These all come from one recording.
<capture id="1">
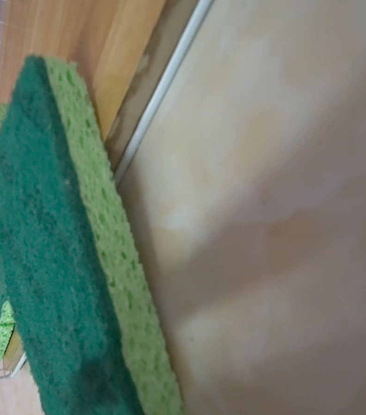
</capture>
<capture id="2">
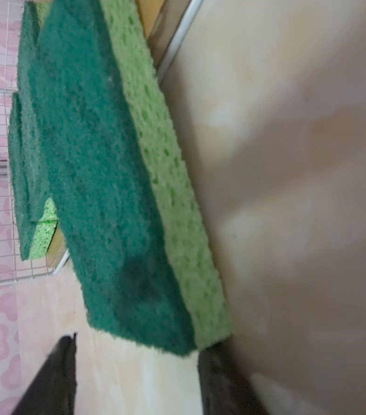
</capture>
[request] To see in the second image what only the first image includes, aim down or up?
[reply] Up.
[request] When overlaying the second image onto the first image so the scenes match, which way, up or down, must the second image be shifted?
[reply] Down.
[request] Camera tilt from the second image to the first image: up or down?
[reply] Up.
